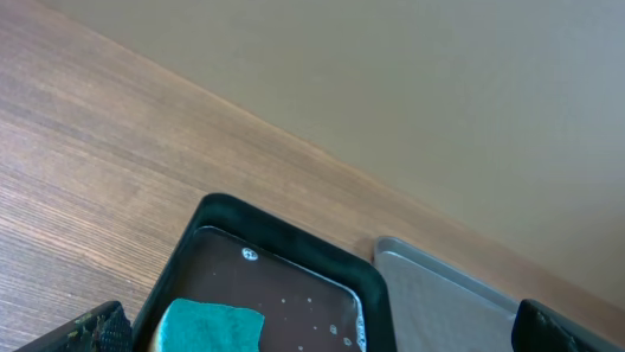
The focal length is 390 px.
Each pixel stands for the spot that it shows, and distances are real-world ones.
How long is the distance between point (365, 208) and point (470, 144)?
0.221 metres

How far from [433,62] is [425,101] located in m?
0.060

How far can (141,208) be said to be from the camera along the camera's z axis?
1.089 feet

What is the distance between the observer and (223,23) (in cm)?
54.8

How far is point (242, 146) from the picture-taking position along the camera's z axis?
0.507m

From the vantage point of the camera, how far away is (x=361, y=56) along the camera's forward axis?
563mm

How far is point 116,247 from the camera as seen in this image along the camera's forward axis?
0.945 ft

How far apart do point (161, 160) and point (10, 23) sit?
0.259 metres

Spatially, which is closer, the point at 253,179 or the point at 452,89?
the point at 253,179

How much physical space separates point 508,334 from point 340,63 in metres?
0.433

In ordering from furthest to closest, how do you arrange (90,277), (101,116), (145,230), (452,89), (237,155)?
(452,89)
(237,155)
(101,116)
(145,230)
(90,277)

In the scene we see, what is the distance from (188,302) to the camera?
243 mm

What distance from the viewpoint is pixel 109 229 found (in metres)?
0.298

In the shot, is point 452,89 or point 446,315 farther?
point 452,89

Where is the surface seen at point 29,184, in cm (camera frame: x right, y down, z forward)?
(-21.3, 0.6, 29.3)

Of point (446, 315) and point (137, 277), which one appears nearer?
point (137, 277)

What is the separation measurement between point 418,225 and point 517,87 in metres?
0.259

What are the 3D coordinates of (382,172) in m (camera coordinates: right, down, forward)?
(0.121, -0.006, 0.655)

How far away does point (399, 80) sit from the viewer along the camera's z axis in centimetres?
57.8

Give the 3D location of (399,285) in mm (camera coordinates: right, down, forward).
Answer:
(100, 126, 437)

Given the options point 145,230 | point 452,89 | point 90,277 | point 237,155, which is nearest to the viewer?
point 90,277

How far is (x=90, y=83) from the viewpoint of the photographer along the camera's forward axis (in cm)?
44.1

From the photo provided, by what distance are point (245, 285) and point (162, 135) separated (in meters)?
0.212
